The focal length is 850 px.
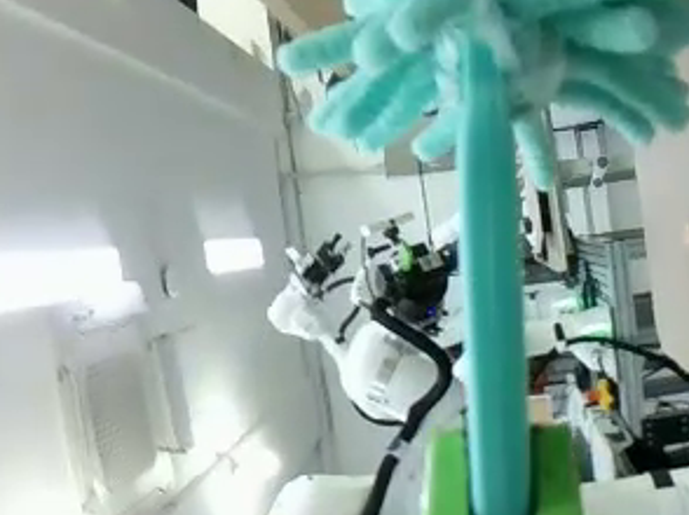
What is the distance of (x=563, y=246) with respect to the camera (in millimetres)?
2387

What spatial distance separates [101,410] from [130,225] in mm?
902

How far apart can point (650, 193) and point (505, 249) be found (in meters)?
0.994

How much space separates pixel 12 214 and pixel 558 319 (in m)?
1.853

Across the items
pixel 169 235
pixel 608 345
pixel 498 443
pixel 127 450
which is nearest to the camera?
pixel 498 443

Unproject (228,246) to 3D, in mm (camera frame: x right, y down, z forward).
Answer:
(-677, -60, 4874)

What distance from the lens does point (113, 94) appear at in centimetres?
366.2

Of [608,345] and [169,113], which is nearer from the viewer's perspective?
[608,345]

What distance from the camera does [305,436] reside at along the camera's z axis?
5772mm

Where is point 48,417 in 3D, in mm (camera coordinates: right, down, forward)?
(-1037, 550, 2777)

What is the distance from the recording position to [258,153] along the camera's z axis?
5.786m

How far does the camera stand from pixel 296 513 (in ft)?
3.617

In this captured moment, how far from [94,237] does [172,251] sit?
77.0cm

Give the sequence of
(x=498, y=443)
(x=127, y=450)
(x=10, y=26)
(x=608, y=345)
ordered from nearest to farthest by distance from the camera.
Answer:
(x=498, y=443)
(x=608, y=345)
(x=10, y=26)
(x=127, y=450)

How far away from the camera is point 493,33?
0.130m

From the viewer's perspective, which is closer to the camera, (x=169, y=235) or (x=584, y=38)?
(x=584, y=38)

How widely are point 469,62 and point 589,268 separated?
271.3 cm

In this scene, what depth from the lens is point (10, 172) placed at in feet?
9.149

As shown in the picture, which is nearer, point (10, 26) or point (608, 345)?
point (608, 345)

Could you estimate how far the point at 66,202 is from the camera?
3.142 metres

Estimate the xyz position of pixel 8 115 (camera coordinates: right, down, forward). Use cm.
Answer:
(-119.9, -49.0, 280.5)

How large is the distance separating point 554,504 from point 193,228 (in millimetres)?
4382

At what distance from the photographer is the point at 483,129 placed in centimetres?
12.8
